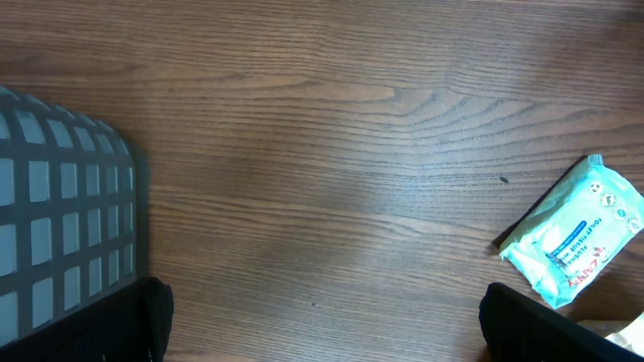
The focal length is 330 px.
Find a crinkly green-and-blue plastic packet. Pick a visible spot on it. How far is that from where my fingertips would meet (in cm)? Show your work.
Where the fingertips would meet: at (319, 297), depth ≈ 9.5 cm
Crinkly green-and-blue plastic packet: at (569, 237), depth ≈ 27.8 cm
Ahead = object depth − fingertip depth = 27.8 − 9.5 = 18.3 cm
Right of the fingertips ≈ 21.2 cm
Down from the fingertips ≈ 1.5 cm
Total distance = √(ahead² + right² + down²) = √(18.3² + 21.2² + 1.5²) = 28.0 cm
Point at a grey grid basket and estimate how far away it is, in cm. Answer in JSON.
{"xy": [67, 164], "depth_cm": 21.2}
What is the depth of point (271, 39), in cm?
32.0
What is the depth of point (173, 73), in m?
0.329
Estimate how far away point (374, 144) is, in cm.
31.6
